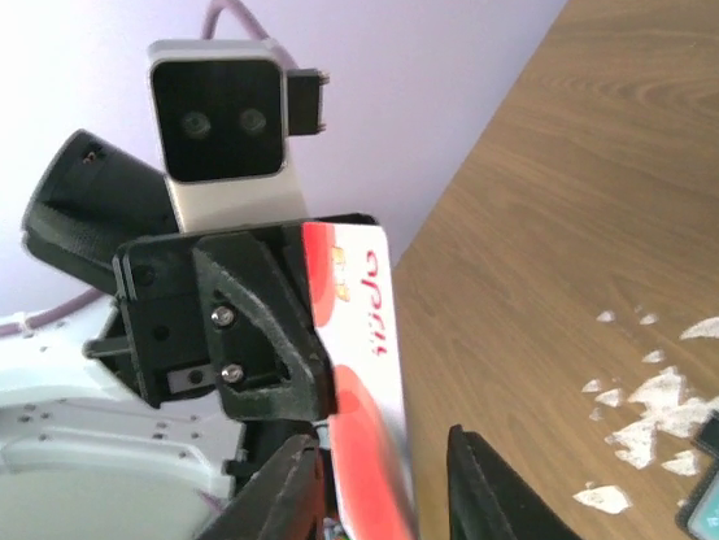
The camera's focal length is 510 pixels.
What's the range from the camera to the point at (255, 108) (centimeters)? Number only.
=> 17.8
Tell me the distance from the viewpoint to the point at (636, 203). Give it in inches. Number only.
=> 14.8
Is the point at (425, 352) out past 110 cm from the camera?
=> no
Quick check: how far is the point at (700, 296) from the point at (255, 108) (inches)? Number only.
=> 11.2
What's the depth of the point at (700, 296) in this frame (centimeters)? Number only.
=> 30.0
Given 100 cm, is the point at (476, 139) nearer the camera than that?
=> yes
